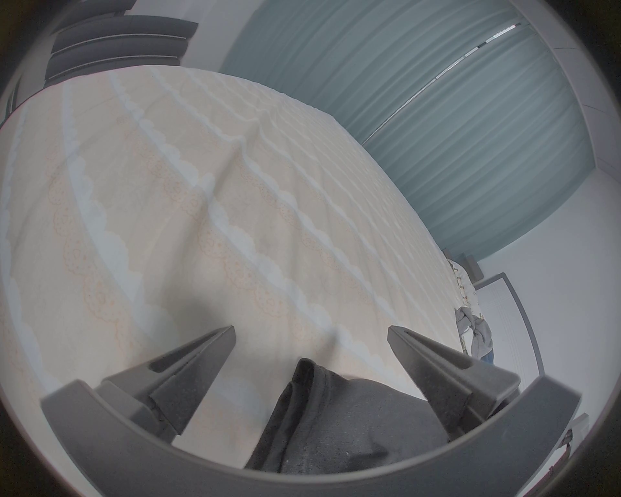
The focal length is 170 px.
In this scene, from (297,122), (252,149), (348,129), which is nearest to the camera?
(252,149)

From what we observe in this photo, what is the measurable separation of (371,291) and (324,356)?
107 mm

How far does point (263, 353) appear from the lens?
0.09 meters

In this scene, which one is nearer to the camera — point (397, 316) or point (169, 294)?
point (169, 294)

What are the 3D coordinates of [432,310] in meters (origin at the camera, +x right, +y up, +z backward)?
(0.284, -0.143, -0.323)

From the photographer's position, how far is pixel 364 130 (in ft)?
3.75

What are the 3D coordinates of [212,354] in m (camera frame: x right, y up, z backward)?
(-0.045, -0.049, -0.064)

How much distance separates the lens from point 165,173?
97 millimetres

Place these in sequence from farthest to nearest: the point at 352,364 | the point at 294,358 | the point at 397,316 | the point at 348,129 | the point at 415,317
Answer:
the point at 348,129 → the point at 415,317 → the point at 397,316 → the point at 352,364 → the point at 294,358

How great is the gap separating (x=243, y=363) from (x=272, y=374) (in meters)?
0.02

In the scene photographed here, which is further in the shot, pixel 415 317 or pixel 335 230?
pixel 415 317

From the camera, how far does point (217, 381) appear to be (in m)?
0.07

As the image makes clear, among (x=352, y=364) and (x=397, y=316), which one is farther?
(x=397, y=316)

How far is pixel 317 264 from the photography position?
0.16 meters

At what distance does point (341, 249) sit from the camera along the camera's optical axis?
0.19 metres

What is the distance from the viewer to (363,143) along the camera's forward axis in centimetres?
119.6

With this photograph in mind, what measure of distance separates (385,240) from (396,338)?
0.860ft

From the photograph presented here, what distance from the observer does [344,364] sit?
0.12m

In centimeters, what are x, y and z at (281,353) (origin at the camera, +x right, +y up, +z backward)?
(-1.8, -6.7, -9.7)

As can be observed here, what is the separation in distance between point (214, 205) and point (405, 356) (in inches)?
6.13

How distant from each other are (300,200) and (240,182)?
7.2 centimetres

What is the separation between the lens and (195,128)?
0.14 m

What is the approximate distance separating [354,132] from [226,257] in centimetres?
148.8
